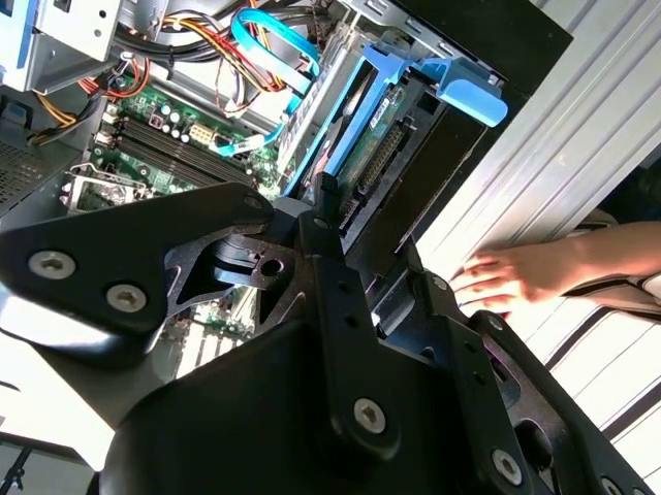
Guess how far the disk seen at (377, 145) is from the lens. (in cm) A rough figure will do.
Around 15 centimetres.
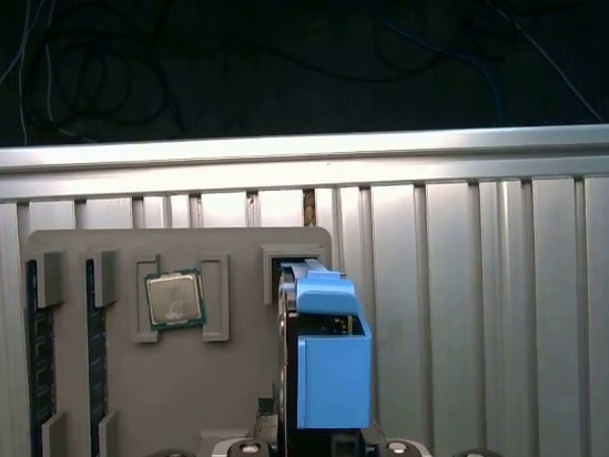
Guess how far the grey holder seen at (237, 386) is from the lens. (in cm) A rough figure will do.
Around 30 centimetres.
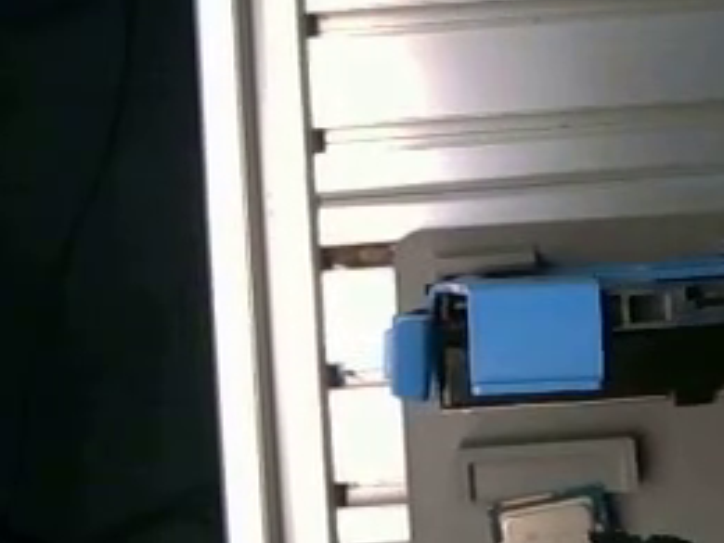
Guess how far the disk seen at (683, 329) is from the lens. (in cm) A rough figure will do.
Around 21 centimetres.
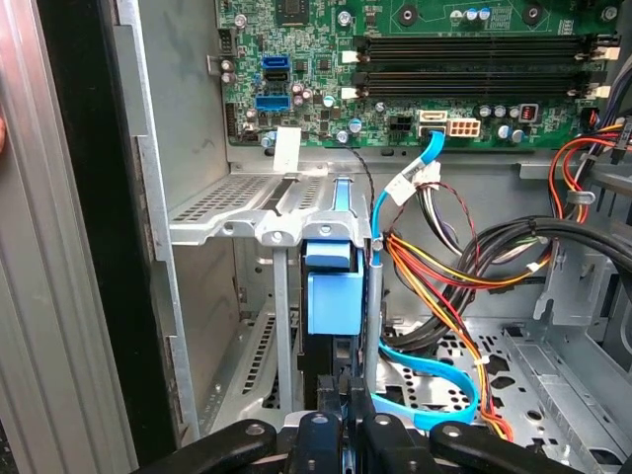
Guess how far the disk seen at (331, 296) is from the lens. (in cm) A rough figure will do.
Around 15 centimetres.
